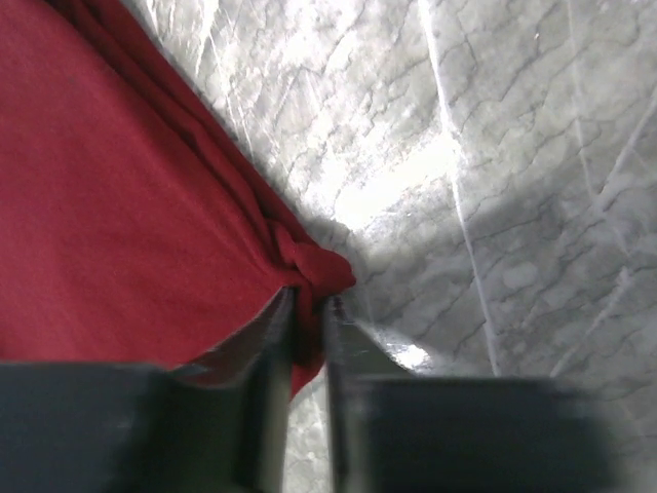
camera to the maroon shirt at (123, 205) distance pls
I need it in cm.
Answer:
About 17.0 cm.
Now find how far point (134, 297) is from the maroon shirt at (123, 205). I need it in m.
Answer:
Around 0.040 m.
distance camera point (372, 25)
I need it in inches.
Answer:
It's about 4.9 in away.
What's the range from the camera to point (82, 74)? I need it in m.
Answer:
About 0.154 m from the camera.
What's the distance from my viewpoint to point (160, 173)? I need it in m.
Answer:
Point (160, 173) sits about 0.150 m away.
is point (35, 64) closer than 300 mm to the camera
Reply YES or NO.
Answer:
YES
